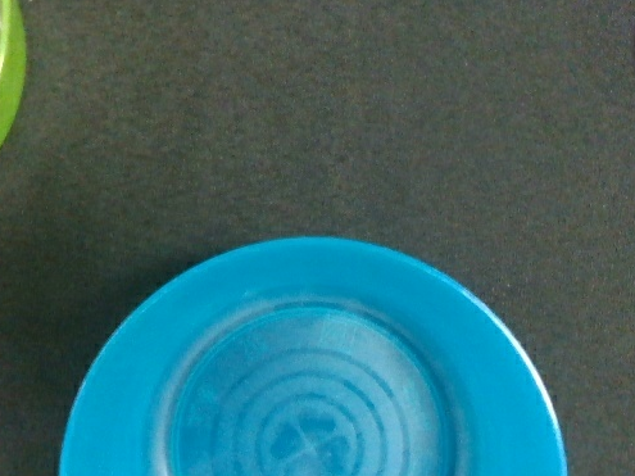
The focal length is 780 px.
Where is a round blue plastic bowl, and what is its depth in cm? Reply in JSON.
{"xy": [311, 416], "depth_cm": 23.1}
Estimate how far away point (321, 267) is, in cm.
20.3
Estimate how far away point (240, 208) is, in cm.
23.2
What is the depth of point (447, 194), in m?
0.231
